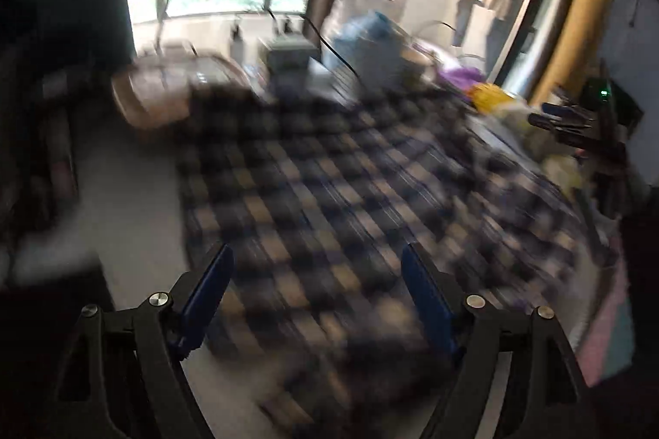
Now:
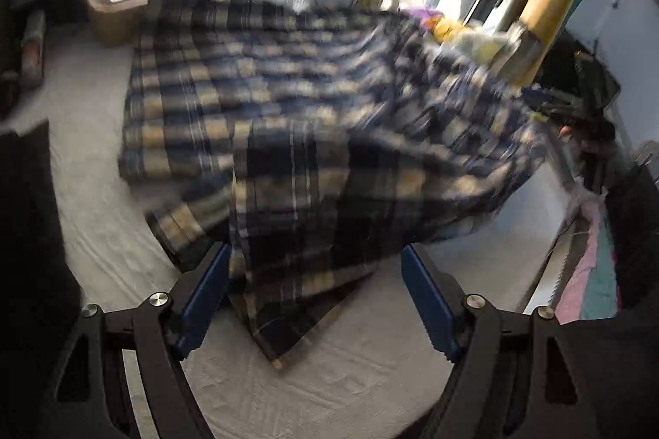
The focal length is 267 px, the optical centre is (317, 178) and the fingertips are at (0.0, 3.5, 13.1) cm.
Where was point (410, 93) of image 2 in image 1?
[464, 209]
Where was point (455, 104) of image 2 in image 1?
[506, 216]
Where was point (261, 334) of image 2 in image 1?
out of view
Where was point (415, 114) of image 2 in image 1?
[471, 238]
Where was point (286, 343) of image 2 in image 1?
out of view
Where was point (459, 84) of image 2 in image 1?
[510, 189]
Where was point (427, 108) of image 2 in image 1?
[483, 226]
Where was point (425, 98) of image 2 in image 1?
[478, 208]
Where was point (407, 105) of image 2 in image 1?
[464, 229]
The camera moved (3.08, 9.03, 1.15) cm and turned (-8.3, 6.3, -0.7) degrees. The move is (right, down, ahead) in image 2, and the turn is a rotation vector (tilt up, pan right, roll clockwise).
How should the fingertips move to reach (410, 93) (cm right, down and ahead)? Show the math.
In image 1: (464, 209)
Lens distortion: too large to triangulate
Estimated depth ~ 25.5 cm
Right of the camera ~ 9.6 cm
Down from the camera ~ -8.8 cm
Offset = (right, down, depth) - fingertips = (9.6, -8.8, 25.5) - (0.0, 3.5, 13.1) = (9.6, -12.3, 12.4) cm
Would closing now pinch that exact spot? no
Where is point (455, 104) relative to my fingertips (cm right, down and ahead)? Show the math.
In image 1: (506, 216)
Lens distortion: too large to triangulate
Estimated depth ~ 25.9 cm
Right of the camera ~ 15.2 cm
Down from the camera ~ -8.2 cm
Offset = (right, down, depth) - fingertips = (15.2, -8.2, 25.9) - (0.0, 3.5, 13.1) = (15.2, -11.7, 12.8) cm
Would closing now pinch that exact spot? no
